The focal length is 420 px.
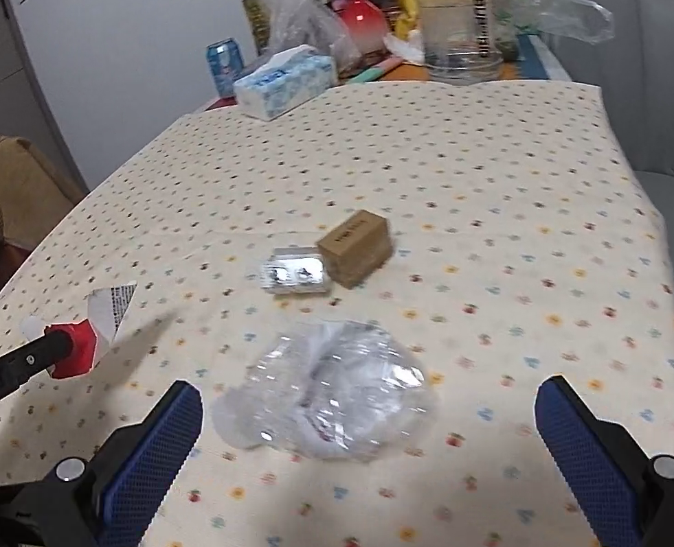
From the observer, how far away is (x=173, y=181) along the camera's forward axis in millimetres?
508

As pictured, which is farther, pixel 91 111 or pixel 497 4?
pixel 91 111

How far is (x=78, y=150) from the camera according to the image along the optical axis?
159.8cm

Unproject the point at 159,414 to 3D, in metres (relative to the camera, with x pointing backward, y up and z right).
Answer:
(-0.092, -0.034, -0.043)

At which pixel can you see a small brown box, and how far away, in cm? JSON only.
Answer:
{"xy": [355, 247], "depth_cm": 27.7}

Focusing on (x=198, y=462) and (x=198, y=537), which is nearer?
(x=198, y=537)

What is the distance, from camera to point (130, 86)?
128.4cm

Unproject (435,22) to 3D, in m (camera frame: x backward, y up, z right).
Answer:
(-0.507, 0.353, 0.134)

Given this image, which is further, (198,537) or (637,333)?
(637,333)

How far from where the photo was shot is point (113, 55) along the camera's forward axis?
3.972 feet

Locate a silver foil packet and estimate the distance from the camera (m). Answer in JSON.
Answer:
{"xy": [297, 274], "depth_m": 0.277}

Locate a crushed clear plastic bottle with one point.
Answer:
[333, 401]

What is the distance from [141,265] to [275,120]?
31.2 cm

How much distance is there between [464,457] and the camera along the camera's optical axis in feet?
0.610

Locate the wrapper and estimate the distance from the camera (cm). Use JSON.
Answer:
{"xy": [110, 312], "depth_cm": 25.4}

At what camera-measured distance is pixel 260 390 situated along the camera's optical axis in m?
0.196

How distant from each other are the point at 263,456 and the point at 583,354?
0.187m

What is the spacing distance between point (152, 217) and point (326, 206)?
0.708ft

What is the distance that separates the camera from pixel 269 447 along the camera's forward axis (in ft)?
0.704

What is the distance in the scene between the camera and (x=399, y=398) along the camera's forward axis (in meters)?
0.212

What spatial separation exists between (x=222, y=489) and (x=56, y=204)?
644 millimetres
